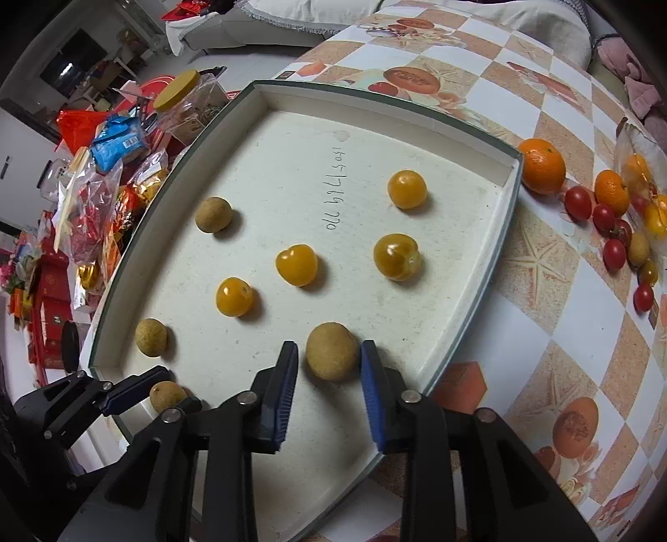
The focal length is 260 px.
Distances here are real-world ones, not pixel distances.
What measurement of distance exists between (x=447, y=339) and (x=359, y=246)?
0.068 m

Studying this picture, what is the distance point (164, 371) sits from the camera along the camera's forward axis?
150 millimetres

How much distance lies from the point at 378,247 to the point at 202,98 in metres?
0.458

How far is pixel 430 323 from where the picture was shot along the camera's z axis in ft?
0.407

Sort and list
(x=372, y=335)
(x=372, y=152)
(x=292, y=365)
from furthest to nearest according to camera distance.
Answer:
(x=372, y=152), (x=372, y=335), (x=292, y=365)

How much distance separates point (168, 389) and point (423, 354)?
6.17 inches

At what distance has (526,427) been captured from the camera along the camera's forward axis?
3.85 inches

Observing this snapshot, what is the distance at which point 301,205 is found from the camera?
0.507 feet

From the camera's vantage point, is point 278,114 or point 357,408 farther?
point 278,114

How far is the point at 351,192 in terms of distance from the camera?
14.8 centimetres

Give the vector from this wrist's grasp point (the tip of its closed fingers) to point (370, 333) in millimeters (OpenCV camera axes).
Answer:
(21, -11, 1)

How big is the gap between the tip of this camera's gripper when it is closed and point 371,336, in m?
0.024

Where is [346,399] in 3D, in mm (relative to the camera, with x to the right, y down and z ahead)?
(10, 60, 125)

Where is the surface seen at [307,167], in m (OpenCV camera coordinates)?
(-0.014, -0.079, 0.161)

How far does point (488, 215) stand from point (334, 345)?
116mm

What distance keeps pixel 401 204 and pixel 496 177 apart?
0.069 metres

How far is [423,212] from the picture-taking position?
13.6 cm

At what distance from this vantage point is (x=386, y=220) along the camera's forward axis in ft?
0.459

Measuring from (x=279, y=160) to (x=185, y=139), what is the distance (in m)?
0.391

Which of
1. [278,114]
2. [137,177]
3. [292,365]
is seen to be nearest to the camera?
[292,365]

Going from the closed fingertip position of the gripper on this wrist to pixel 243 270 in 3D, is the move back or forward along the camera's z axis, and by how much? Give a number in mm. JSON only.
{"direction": "forward", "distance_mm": 25}

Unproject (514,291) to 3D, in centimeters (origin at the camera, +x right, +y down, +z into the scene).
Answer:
(10.6, 0.4, 11.7)

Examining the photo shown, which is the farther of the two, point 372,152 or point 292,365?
point 372,152

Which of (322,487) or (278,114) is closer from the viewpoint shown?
(322,487)

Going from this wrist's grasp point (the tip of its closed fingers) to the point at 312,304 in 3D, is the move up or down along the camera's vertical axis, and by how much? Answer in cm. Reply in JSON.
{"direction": "up", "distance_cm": 2.6}

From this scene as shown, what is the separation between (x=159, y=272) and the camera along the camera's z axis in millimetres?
177

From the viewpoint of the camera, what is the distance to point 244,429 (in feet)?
0.213
